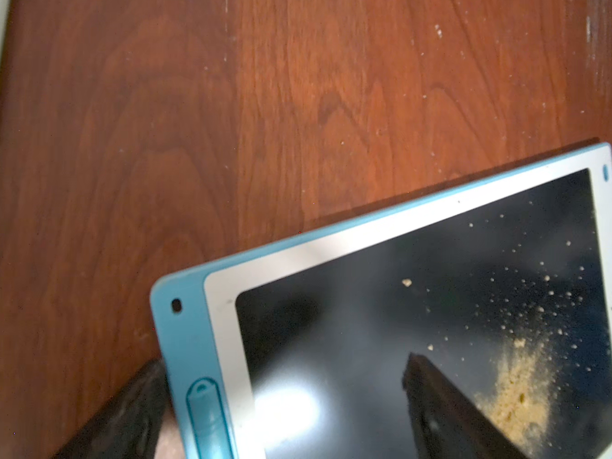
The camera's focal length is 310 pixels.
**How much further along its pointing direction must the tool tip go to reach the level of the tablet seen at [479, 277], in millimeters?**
The tablet seen at [479, 277] is 55 millimeters ahead.

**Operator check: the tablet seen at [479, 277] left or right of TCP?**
From what I can see, right.

